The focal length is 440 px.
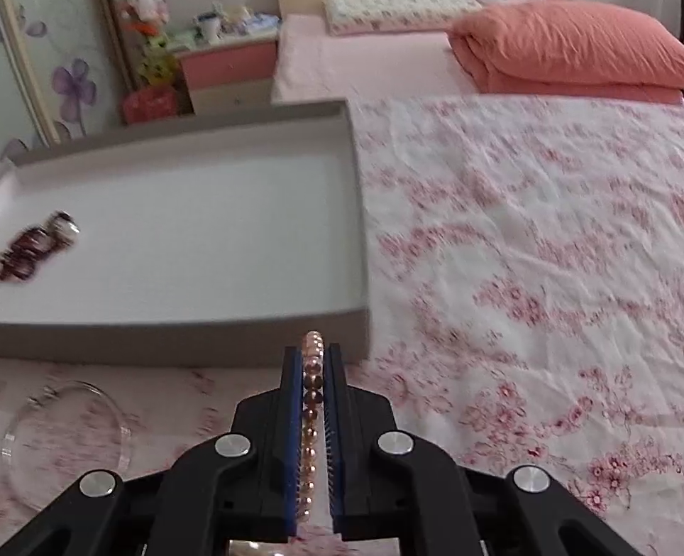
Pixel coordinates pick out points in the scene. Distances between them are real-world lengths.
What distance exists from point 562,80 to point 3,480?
1.231 metres

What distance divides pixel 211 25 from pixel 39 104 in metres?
0.875

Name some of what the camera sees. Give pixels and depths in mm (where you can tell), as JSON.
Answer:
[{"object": "grey tray", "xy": [144, 339], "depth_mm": 173}, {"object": "pink pearl bracelet", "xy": [311, 413]}]

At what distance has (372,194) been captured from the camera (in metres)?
0.280

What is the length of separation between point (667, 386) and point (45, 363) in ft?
1.034

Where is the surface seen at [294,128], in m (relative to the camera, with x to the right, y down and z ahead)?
(-0.036, -0.115, 0.324)

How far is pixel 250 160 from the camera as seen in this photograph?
1.047 ft

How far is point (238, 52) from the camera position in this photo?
1715 mm

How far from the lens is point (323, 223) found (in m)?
0.258

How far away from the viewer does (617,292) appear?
20.3cm

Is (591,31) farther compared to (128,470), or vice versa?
(591,31)

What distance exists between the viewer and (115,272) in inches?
9.56

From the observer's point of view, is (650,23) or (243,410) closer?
(243,410)

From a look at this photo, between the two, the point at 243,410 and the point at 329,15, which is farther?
the point at 329,15

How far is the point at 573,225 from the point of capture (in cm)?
24.4

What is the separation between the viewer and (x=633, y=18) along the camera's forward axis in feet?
2.957

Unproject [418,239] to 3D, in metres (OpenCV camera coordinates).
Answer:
(0.044, -0.021, 0.245)

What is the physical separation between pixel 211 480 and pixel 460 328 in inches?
6.07
